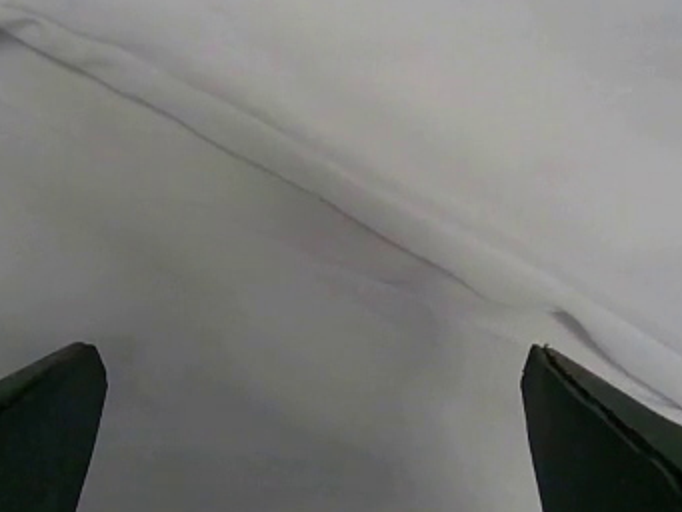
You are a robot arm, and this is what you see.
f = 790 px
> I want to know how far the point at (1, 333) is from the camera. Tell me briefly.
The distance between the lens and the point at (1, 333) is 7.3in.
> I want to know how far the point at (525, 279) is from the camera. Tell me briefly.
The distance between the lens and the point at (525, 279) is 7.6in.
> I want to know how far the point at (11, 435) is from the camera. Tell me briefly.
The distance between the lens and the point at (11, 435) is 4.3in.
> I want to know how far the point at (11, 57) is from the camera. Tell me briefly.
The distance between the lens and the point at (11, 57) is 6.7in.
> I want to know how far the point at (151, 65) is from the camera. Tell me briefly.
The distance between the lens and the point at (151, 65) is 6.8in.
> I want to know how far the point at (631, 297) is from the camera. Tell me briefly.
The distance between the lens and the point at (631, 297) is 7.8in.
